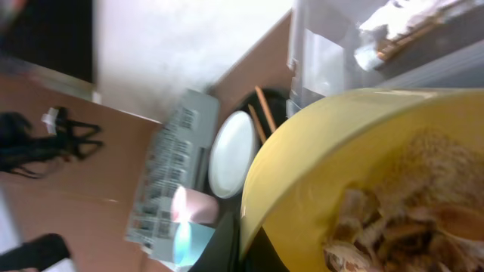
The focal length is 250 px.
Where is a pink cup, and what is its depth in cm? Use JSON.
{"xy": [193, 205], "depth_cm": 50.8}
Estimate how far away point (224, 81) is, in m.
0.772
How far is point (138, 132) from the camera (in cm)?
117.0
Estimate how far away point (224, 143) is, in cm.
58.7
